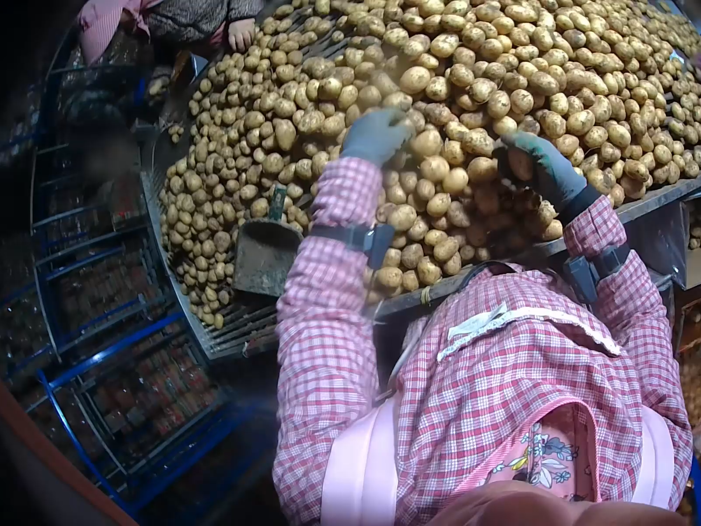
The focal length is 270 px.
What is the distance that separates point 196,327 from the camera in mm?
1081

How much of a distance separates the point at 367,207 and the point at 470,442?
30.1cm

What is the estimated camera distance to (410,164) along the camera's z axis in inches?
20.66

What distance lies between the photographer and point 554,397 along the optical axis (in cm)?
11.9

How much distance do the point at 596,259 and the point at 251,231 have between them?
28.56 inches

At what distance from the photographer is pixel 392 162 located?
1.591ft

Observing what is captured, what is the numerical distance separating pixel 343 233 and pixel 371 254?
0.062m

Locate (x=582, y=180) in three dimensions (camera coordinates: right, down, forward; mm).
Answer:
(314, -122, 256)

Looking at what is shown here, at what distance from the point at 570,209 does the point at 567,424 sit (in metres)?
0.308

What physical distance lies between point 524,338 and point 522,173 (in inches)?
11.00

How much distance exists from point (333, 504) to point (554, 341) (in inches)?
8.03

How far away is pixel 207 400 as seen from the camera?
330.5 cm

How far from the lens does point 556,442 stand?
0.375 ft

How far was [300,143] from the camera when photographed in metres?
0.597

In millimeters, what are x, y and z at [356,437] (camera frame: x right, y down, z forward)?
(1, 143, 189)

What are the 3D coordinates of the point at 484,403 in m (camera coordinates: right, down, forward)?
(0.089, 0.095, 0.148)

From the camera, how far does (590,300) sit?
0.259 meters

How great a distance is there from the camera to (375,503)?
132 millimetres
